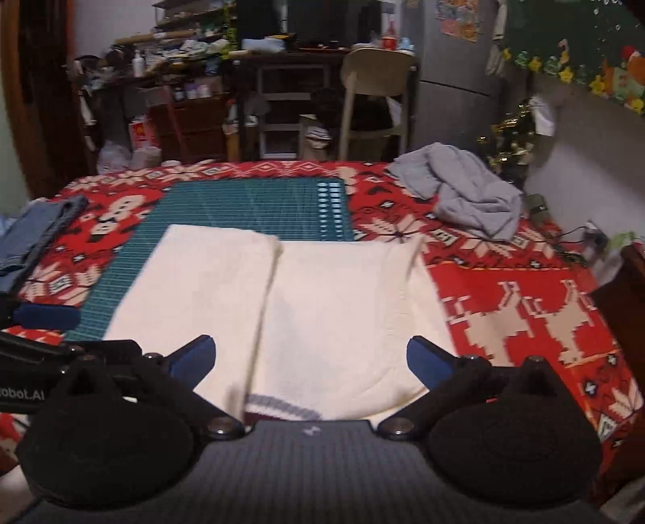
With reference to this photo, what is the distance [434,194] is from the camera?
1.456ft

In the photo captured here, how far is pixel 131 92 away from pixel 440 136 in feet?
7.176

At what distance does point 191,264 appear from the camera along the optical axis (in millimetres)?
262

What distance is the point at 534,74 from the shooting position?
857 mm

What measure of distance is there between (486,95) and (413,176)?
4.292 ft

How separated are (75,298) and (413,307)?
0.357 meters

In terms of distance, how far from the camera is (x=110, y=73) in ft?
4.564

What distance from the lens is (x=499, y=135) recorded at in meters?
1.154

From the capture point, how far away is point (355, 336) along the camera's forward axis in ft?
0.727

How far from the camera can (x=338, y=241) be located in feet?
1.034

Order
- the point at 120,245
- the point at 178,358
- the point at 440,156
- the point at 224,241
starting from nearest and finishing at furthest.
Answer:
the point at 178,358, the point at 224,241, the point at 120,245, the point at 440,156

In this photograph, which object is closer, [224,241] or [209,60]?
[224,241]

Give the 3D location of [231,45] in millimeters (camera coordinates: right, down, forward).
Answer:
(-462, -1276, 1351)

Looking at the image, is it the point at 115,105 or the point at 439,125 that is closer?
the point at 439,125

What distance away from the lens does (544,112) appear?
0.871 metres

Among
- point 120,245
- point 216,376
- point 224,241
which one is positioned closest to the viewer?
point 216,376

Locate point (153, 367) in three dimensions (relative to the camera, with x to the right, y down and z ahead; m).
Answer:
(-0.047, 0.031, 0.078)

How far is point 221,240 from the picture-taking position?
0.932ft

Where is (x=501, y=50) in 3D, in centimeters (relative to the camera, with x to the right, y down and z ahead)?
(87.5, -98.4, 89.2)

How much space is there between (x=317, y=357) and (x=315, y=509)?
17.8 cm

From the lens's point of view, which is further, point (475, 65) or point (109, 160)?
point (109, 160)

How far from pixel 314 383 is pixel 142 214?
1.207 ft

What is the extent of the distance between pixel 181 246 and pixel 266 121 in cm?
172.9
